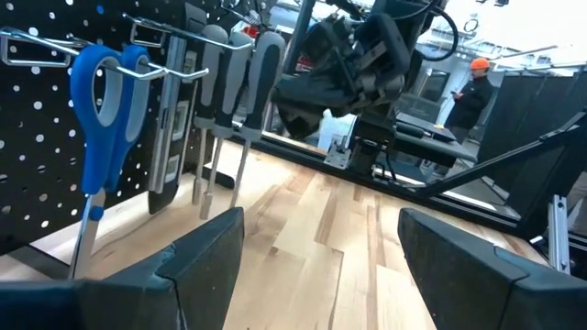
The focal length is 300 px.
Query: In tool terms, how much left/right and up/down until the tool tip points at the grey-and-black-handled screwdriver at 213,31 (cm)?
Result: left: 9, up: 8
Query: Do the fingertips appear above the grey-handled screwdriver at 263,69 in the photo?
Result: no
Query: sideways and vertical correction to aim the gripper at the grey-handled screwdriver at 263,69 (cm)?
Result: left: 4, up: 5
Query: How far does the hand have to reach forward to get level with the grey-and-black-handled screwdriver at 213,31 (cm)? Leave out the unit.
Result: 21
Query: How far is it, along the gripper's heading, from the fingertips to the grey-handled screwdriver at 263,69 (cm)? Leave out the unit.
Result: 19
